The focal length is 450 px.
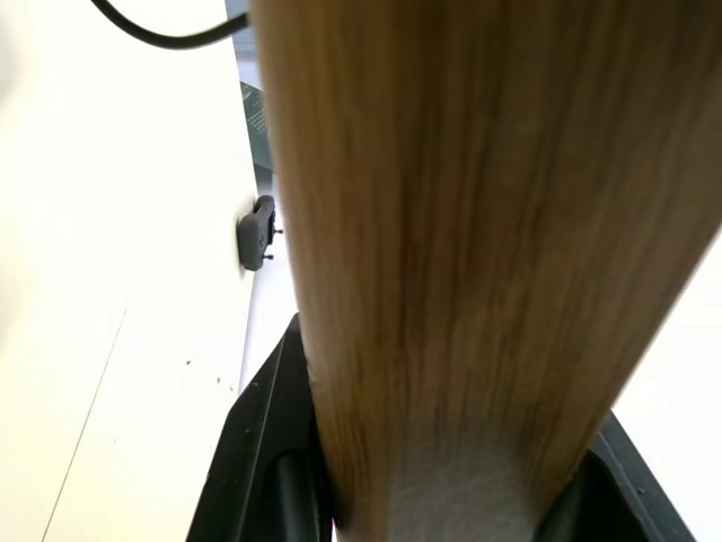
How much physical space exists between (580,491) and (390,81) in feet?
0.198

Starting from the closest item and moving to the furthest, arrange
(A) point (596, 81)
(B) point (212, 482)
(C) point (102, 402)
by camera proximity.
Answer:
(A) point (596, 81) → (B) point (212, 482) → (C) point (102, 402)

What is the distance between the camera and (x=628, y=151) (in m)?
0.039

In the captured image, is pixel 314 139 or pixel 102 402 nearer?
pixel 314 139

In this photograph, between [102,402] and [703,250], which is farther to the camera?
[102,402]

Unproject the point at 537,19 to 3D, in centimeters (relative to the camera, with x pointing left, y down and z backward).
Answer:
(-1.5, -2.0, -3.5)

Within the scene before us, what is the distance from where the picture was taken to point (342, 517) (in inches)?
2.68

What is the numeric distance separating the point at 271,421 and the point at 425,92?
0.048 m

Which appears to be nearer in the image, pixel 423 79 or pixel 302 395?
pixel 423 79

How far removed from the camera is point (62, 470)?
0.809 feet

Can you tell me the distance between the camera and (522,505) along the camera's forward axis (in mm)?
63

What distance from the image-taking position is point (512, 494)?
0.062 m

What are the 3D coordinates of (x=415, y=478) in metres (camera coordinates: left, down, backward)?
(-0.008, 0.028, -0.059)

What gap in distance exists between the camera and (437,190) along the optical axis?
0.135ft

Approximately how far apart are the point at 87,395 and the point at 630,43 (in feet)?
1.035

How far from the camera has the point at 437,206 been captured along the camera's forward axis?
0.137 feet

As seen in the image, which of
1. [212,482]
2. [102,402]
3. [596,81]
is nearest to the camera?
[596,81]

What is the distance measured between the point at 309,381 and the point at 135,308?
0.313 meters

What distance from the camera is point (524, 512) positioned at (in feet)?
0.209

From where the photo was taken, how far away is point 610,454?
2.43 inches

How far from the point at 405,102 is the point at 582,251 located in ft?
0.075

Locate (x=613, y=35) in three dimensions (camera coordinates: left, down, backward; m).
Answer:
(-0.021, -0.019, -0.036)

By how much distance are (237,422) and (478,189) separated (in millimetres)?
47
